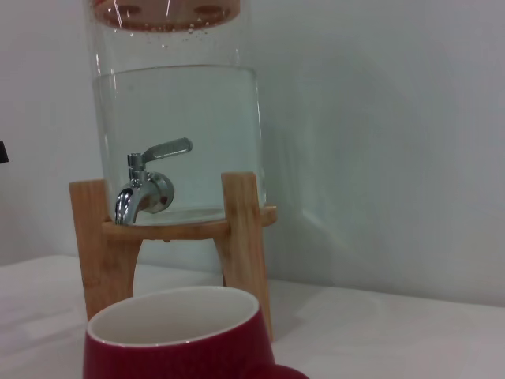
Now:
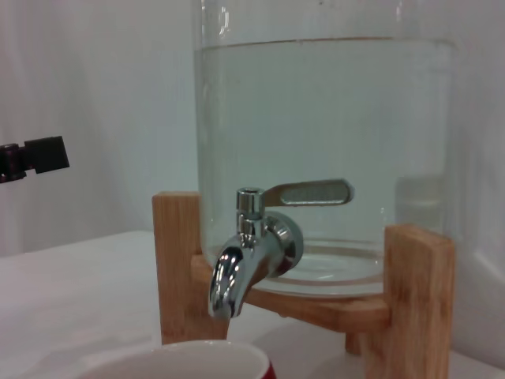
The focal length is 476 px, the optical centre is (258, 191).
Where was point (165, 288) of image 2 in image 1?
[83, 250]
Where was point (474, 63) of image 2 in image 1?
[283, 86]
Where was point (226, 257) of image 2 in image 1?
[122, 195]
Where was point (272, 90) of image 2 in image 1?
[144, 97]
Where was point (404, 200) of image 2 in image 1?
[232, 159]
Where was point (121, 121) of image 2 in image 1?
[29, 163]
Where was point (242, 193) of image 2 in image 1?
[131, 155]
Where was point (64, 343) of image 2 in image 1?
[0, 323]
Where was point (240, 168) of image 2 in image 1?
[129, 147]
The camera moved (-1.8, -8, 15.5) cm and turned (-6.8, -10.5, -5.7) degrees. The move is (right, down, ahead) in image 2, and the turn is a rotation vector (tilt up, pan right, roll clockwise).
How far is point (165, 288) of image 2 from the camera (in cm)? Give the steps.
Match in image 1: (83, 250)
Lens distortion: small
With the camera's turn undone = (83, 250) rotated by (6.8, 10.5, 5.7) degrees = (175, 179)
Parallax in y = 179 − 288 = -109 px
Pixels from centre = 179 − 191 = -12 px
Depth = (focal length × move down − pixels from centre × move ahead) ÷ parallax = (476 × (-8) − (-12) × 15.5) ÷ (-109) = (-3808 − (-186)) ÷ (-109) = -3622 ÷ (-109) = 33.2 cm
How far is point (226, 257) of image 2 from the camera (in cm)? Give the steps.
Match in image 1: (122, 195)
Lens distortion: small
With the camera's turn undone = (122, 195) rotated by (6.8, 10.5, 5.7) degrees = (215, 130)
Parallax in y = 130 − 257 = -127 px
Pixels from centre = 130 − 191 = -61 px
Depth = (focal length × move down − pixels from centre × move ahead) ÷ parallax = (476 × (-8) − (-61) × 15.5) ÷ (-127) = (-3808 − (-945.5)) ÷ (-127) = -2862.5 ÷ (-127) = 22.5 cm
